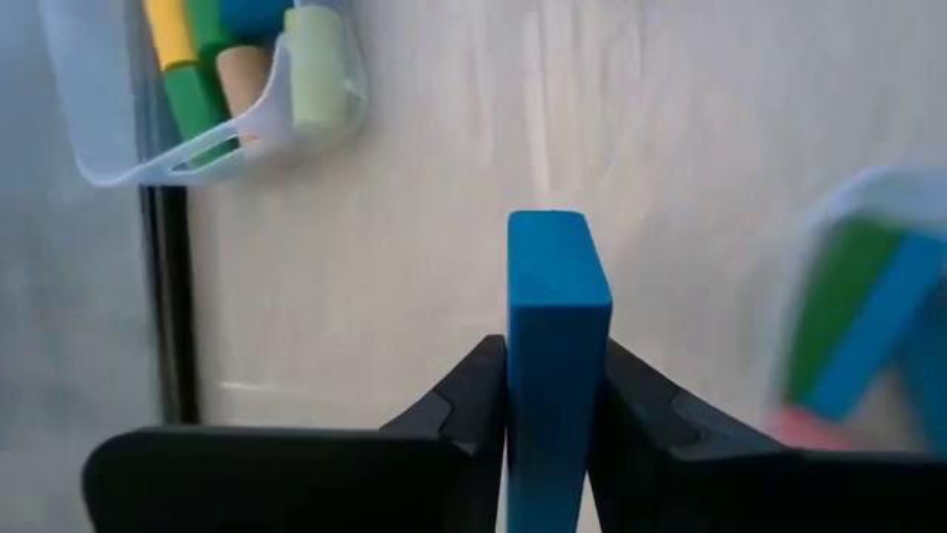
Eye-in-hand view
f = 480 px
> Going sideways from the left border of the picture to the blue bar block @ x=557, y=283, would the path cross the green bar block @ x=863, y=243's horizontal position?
no
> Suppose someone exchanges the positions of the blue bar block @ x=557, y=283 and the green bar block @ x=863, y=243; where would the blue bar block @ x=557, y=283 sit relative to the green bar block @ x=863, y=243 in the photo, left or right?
right
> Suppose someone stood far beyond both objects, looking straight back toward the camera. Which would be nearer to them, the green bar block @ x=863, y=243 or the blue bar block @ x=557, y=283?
the green bar block
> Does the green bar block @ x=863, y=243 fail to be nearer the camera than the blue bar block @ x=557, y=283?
yes
